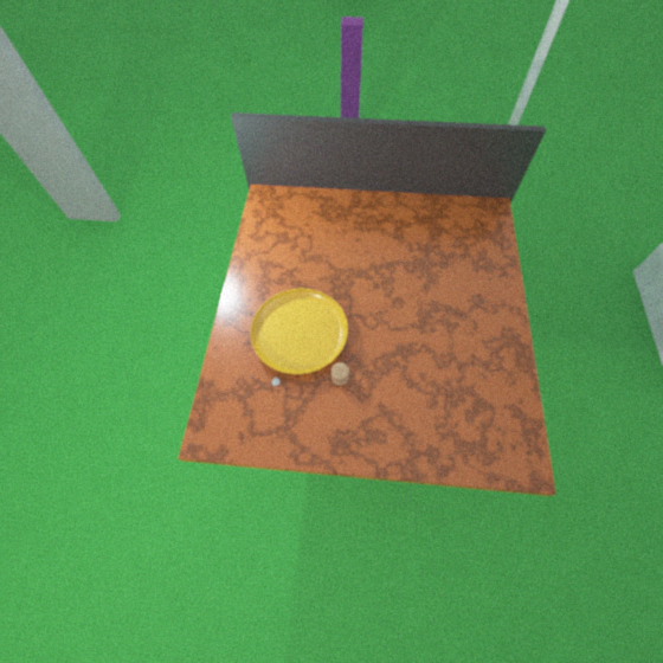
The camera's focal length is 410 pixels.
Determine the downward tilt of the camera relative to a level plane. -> 61°
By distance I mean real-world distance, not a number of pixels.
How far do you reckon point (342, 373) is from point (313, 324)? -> 166 mm
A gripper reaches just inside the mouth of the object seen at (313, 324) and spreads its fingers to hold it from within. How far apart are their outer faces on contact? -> 236 mm
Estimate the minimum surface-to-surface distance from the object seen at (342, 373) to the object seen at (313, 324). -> 15 mm
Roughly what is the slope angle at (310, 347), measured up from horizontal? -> 0°
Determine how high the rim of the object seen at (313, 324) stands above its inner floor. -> 21 mm
